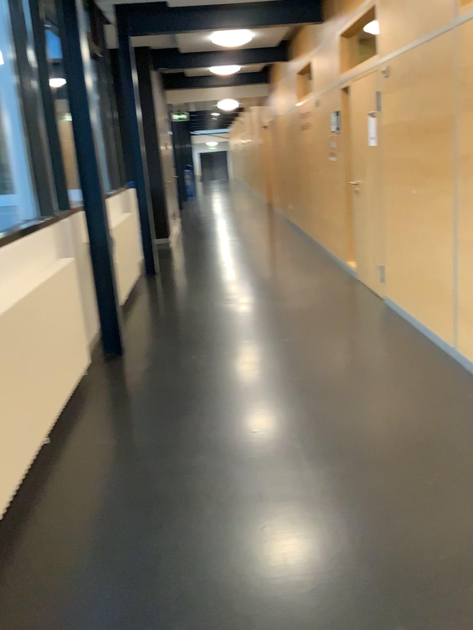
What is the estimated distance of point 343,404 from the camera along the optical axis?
3538 millimetres

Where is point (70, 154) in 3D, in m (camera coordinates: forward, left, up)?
(4.55, 1.22, 1.17)

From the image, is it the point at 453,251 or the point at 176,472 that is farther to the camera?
the point at 453,251

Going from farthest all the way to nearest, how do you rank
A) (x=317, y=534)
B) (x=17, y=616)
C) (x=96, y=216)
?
(x=96, y=216) → (x=317, y=534) → (x=17, y=616)

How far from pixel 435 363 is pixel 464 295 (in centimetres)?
57

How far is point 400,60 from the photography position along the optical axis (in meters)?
4.51

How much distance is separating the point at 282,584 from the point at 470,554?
670 mm

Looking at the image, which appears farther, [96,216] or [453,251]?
[96,216]

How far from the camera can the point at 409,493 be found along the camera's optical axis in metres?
2.63

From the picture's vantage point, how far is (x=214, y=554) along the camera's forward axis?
2.33m

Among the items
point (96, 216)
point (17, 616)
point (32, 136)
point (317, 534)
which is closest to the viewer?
point (17, 616)

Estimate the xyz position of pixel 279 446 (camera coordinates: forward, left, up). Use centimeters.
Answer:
(312, -21, -65)

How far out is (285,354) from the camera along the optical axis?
441cm

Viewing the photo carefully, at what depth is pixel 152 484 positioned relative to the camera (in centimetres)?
285

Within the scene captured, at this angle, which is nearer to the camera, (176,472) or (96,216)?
(176,472)

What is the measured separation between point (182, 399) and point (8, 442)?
1.30 m

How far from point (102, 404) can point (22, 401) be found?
0.93 metres

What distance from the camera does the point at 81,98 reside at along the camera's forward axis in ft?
14.5

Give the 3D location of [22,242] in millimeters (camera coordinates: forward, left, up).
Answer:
(3467, 1184, 401)

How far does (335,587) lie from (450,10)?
3.24m

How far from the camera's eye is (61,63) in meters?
4.36

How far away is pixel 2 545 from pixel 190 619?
35.0 inches

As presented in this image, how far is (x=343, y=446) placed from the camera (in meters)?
3.07
